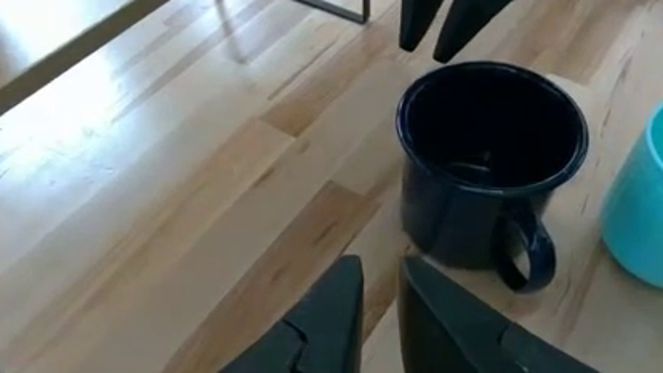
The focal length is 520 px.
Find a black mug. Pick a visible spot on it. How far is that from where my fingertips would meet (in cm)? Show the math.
Where the fingertips would meet: pixel (388, 282), depth: about 11.0 cm
Black mug: pixel (490, 124), depth: about 34.3 cm
Forward = object depth - fingertip depth = 34.3 - 11.0 = 23.3 cm
Right of the fingertips: about 9.0 cm
Down from the fingertips: about -6.4 cm
Straight-line distance = sqrt(forward^2 + right^2 + down^2) = sqrt(23.3^2 + 9.0^2 + (-6.4)^2) = 25.8 cm
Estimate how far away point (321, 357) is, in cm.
6.3
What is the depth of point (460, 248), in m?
0.316
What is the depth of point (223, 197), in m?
0.378
